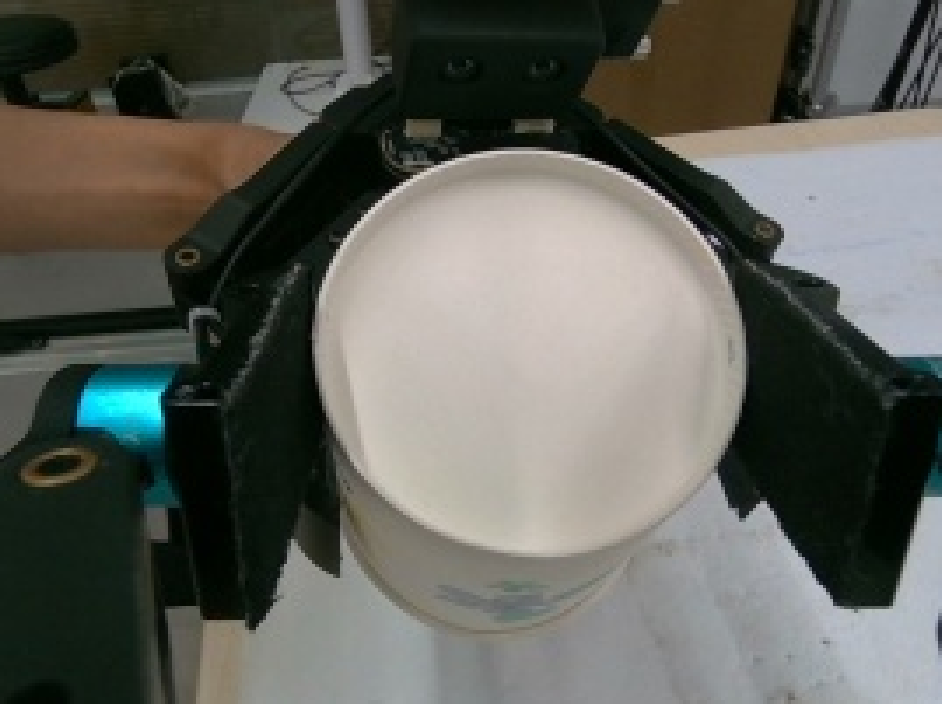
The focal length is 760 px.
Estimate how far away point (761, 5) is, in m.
1.825
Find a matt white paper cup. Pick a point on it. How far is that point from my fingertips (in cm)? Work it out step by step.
Where the fingertips would meet: pixel (521, 417), depth: about 11.2 cm
Matt white paper cup: pixel (530, 334), depth: about 9.9 cm
Ahead = object depth - fingertip depth = 9.9 - 11.2 = -1.3 cm
Right of the fingertips: about 0.0 cm
Down from the fingertips: about -1.2 cm
Total distance = sqrt(ahead^2 + right^2 + down^2) = sqrt((-1.3)^2 + 0.0^2 + (-1.2)^2) = 1.8 cm
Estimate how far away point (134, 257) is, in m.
1.880
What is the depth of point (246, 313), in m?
0.093
